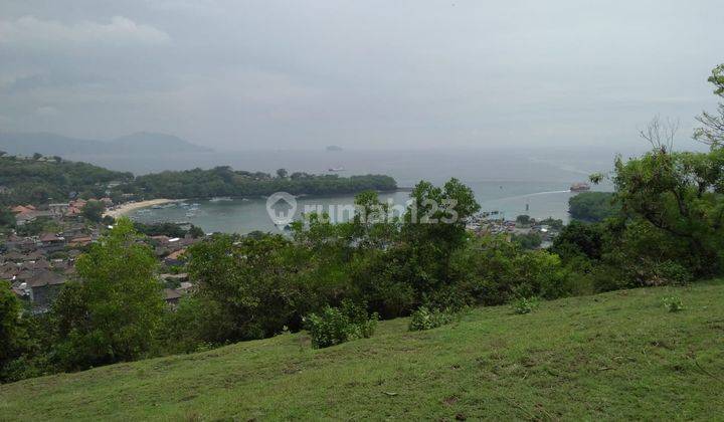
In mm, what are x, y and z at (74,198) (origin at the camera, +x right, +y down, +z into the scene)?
(-32455, -1421, 53844)

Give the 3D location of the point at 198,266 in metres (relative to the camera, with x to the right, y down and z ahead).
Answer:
(-3.49, 1.19, 10.18)

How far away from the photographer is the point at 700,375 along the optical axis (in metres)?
3.93

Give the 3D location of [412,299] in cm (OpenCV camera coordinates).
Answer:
(107, 188, 1005)

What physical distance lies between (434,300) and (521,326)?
3.54 metres

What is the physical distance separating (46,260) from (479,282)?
27051 millimetres

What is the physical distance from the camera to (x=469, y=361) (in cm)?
468

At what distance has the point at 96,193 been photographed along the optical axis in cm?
5622

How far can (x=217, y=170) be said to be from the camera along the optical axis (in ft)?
218

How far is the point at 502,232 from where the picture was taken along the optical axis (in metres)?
12.9

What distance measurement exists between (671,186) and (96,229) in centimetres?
4052

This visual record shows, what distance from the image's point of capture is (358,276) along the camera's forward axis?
1059 cm

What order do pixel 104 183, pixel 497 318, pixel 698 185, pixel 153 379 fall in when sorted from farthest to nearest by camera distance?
pixel 104 183 → pixel 698 185 → pixel 497 318 → pixel 153 379

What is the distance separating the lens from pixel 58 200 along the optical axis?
51.5m

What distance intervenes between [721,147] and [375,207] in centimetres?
720

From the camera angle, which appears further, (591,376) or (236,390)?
(236,390)

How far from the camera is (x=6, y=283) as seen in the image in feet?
32.0

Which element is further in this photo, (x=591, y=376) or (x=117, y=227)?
(x=117, y=227)

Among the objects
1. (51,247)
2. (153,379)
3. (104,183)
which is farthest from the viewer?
(104,183)

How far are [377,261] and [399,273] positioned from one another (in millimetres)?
576

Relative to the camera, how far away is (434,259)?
35.0 feet

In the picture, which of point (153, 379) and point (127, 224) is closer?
point (153, 379)

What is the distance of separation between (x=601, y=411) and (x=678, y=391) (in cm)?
73
